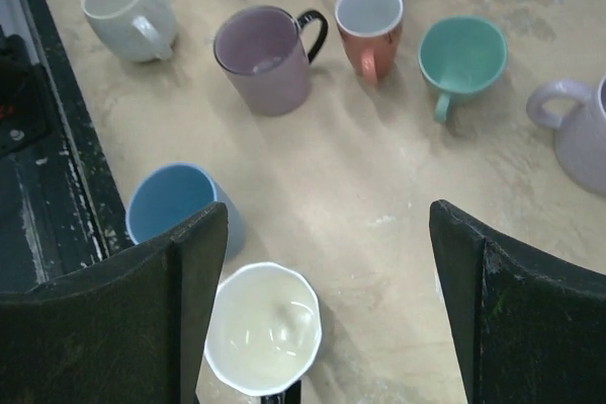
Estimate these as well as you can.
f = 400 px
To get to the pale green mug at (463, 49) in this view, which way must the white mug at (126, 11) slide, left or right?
Right.
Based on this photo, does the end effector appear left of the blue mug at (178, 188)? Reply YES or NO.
NO.
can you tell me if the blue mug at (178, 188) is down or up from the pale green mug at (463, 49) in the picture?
Down.
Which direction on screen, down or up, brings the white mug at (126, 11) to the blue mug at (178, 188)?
Down.
